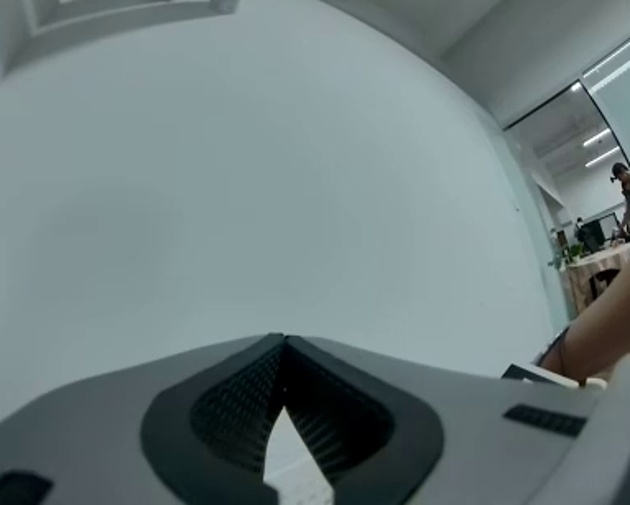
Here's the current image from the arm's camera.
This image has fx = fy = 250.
the point at (461, 73) camera range: 2518 millimeters
shallower of the plain pale wall at (217, 162) and the point at (152, 213): the point at (152, 213)
the point at (71, 321) camera range: 250 millimeters
